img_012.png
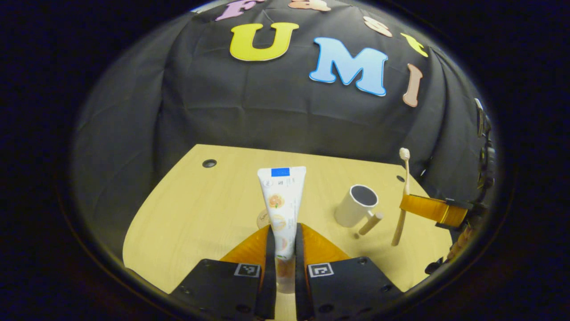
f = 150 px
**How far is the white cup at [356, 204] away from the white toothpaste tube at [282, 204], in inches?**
~10 inches

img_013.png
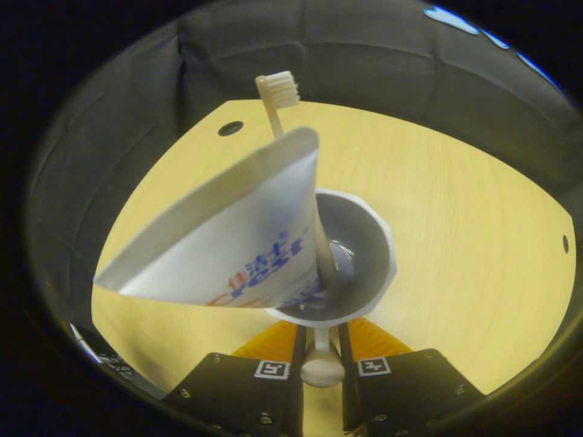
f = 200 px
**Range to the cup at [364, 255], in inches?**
~5 inches

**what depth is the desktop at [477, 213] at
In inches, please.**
~7 inches

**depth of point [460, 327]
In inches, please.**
~5 inches

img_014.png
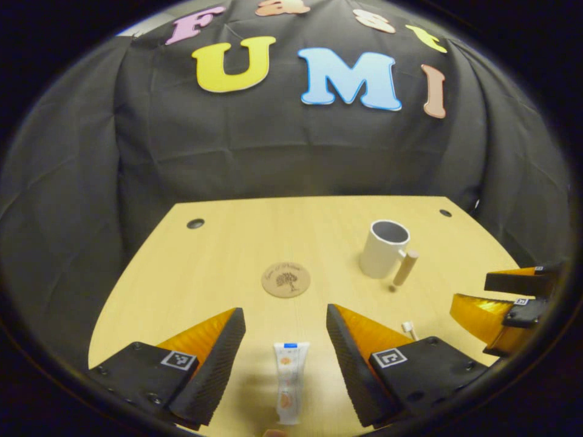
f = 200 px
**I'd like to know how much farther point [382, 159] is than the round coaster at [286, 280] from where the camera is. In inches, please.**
~15 inches

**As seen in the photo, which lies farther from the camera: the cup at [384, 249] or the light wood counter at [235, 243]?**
The light wood counter

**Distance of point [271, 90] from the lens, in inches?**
~23 inches

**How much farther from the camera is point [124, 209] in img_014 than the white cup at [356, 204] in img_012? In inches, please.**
17 inches

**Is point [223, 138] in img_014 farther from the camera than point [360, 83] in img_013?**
Yes

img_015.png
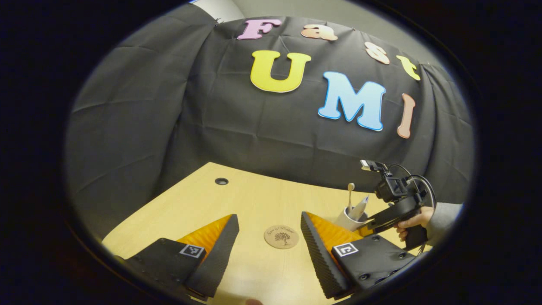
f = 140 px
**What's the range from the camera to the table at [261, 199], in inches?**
~20 inches

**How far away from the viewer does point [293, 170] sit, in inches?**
~31 inches

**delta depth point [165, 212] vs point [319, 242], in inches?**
~8 inches

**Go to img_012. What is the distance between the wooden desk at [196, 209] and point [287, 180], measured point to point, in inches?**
~14 inches

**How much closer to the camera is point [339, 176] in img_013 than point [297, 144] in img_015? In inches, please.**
20 inches

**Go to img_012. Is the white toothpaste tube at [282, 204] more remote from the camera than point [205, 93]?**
No

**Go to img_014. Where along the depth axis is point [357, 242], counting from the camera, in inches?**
~19 inches

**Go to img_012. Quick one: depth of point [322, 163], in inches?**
~26 inches

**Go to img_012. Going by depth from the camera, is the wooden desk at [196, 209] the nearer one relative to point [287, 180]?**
No

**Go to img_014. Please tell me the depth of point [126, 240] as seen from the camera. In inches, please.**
~28 inches

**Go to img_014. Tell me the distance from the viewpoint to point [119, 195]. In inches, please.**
~26 inches

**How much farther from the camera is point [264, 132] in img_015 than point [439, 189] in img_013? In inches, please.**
22 inches

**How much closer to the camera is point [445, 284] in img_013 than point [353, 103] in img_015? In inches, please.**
19 inches

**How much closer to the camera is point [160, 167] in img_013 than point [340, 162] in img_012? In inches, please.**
15 inches

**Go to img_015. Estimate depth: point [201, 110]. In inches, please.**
~30 inches

